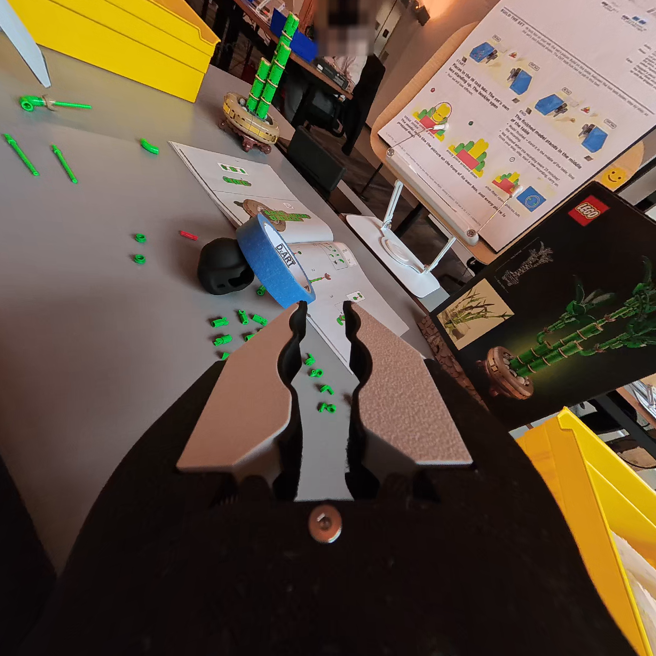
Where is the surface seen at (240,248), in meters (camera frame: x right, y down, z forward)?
(-0.078, -0.071, 0.246)

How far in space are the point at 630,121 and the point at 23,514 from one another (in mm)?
670

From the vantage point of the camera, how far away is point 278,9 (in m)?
1.898

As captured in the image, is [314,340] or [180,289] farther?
[314,340]

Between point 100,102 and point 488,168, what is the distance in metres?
0.528

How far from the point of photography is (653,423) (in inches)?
49.27

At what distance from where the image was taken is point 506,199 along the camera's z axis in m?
0.414

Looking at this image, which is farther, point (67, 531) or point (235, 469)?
point (67, 531)

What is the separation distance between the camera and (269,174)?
0.488 m

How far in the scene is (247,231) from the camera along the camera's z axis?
0.797 ft

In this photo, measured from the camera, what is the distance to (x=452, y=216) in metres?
0.425

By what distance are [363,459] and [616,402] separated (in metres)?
1.926

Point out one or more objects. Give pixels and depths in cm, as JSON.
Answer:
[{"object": "blue tape roll", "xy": [274, 262], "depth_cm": 23.6}, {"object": "instruction stand", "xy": [502, 113], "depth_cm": 41.4}, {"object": "part-built bamboo model", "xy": [265, 99], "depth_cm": 45.7}]

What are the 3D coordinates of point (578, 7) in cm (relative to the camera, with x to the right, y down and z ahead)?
(34.7, -44.7, 38.8)

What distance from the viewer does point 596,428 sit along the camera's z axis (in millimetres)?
1792

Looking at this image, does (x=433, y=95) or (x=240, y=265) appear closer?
(x=240, y=265)

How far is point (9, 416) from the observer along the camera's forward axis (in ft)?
0.465

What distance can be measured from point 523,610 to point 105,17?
61.2 cm
